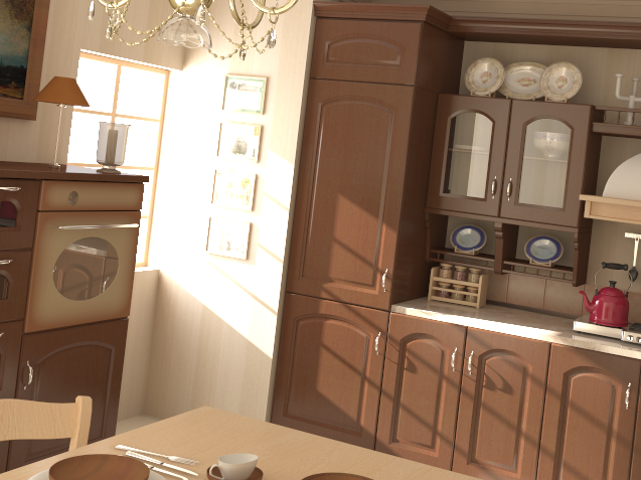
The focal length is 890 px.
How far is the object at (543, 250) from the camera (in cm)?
454.1
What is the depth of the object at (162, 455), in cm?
213.8
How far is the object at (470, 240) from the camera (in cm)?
471.5
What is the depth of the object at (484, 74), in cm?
467.0
